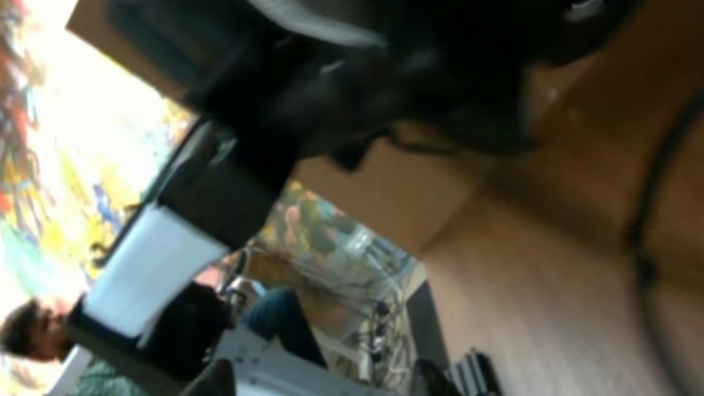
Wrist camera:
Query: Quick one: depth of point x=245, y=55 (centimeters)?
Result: Around 21.2 cm.
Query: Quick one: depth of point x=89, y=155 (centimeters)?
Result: Around 279.2 cm.
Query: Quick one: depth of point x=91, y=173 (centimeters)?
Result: Around 282.8 cm.
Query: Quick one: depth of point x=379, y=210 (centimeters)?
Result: Around 103.9 cm.
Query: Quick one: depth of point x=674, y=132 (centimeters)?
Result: Around 67.0 cm.
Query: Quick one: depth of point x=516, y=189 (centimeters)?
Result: Around 89.9 cm.
